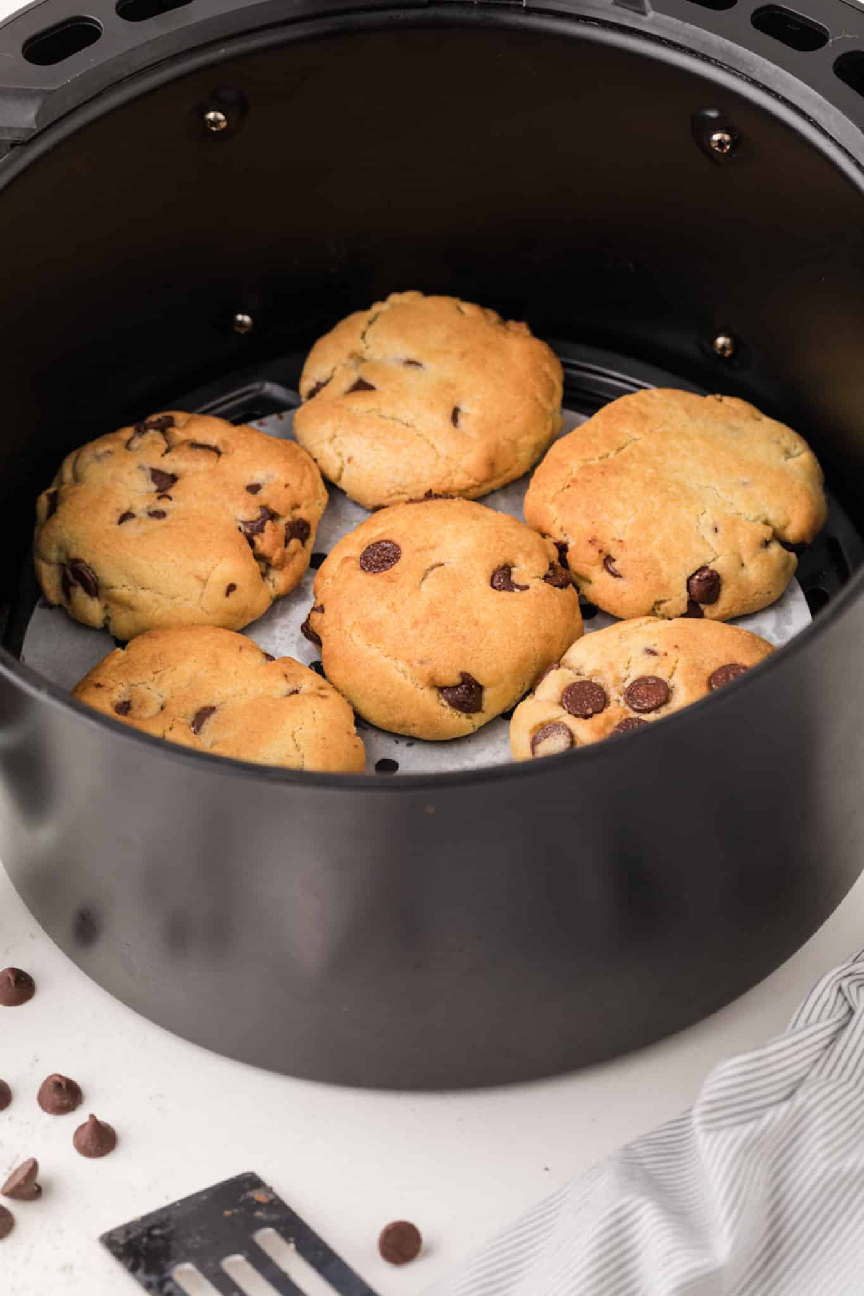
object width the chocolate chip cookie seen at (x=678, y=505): 8cm
